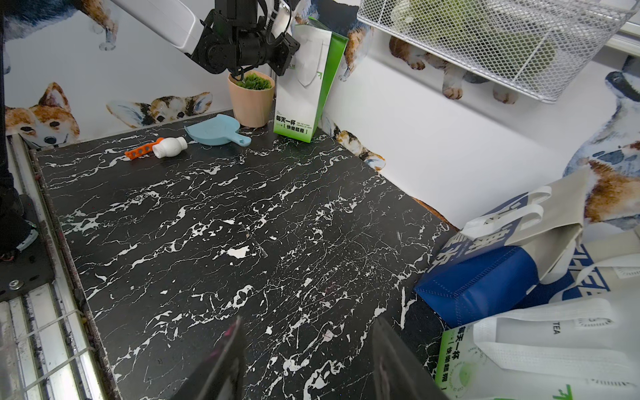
Prompt: Image question: is the white strap handle at [521, 353] up or down from the takeout bag at [492, 263]?
Response: down

Prompt: The gripper should line up with the white strap handle at [521, 353]; which way should it move sideways?
Response: right

Prompt: The takeout bag at [492, 263] must be brought in line with the gripper. Does it move left or right in the image?
Response: left

